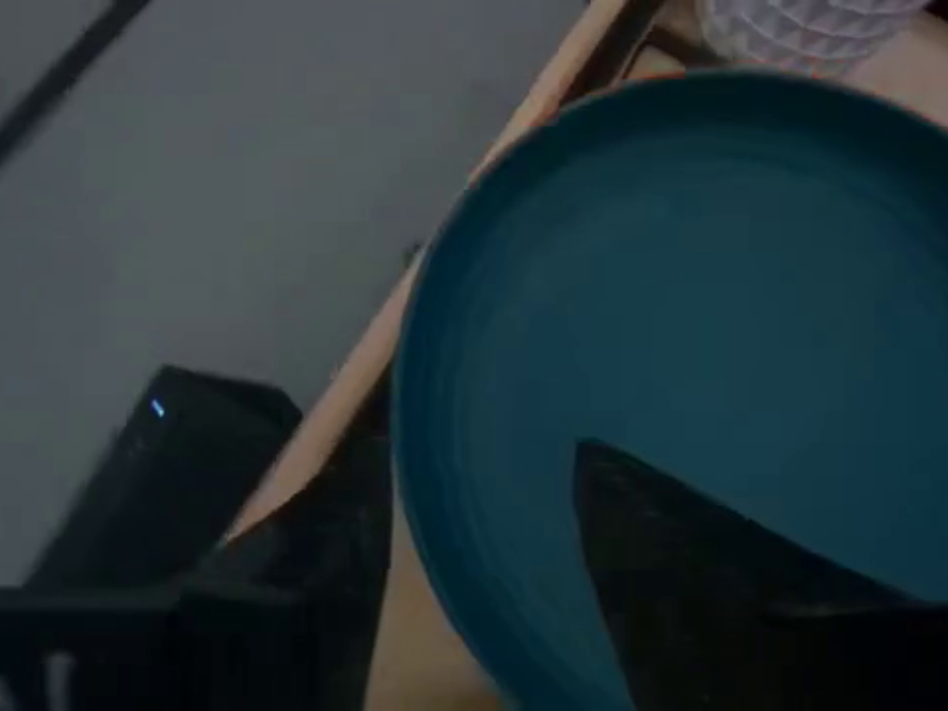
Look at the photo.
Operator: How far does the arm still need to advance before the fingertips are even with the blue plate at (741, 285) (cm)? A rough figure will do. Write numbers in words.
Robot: Eleven centimetres.
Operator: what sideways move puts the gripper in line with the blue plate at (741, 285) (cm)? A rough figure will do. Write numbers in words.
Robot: Right by nine centimetres.
